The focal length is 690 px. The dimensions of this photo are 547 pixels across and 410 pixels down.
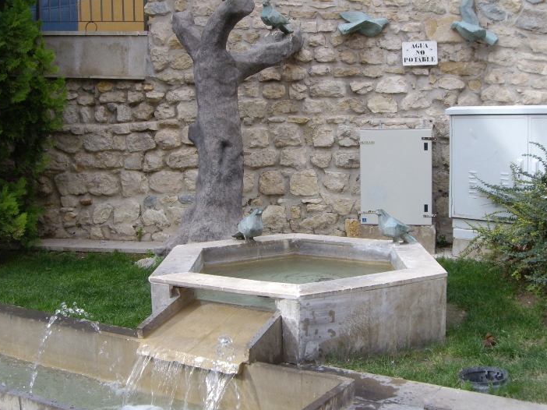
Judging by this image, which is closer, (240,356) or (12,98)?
(240,356)

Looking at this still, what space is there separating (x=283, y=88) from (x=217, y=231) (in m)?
1.94

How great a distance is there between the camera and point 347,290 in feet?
11.9

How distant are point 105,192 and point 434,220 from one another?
350 cm

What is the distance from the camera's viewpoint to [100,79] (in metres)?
7.37

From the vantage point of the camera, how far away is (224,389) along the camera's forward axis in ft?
10.7

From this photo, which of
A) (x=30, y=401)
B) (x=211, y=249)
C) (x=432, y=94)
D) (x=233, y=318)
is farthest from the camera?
(x=432, y=94)

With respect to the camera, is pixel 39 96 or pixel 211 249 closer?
pixel 211 249

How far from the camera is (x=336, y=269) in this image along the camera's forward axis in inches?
187

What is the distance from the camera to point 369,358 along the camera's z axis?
3.72 metres

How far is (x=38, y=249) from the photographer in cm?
716

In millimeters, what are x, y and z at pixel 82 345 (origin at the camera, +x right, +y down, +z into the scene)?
(-1025, 757, 3722)

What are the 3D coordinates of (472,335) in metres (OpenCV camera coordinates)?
(1.20, 0.79, 4.12)

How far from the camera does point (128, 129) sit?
7.35 metres

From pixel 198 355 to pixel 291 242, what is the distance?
181 centimetres

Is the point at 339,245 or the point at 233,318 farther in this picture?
the point at 339,245

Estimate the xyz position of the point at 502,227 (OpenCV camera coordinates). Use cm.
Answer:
(176, 17, 523)

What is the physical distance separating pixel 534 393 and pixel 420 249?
4.66ft

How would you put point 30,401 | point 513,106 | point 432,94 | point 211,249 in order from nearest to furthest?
point 30,401 → point 211,249 → point 513,106 → point 432,94

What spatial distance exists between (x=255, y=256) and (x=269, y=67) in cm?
260

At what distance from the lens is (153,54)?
23.7ft

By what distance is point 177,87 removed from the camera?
722 centimetres

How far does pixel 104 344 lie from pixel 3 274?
3.00 metres
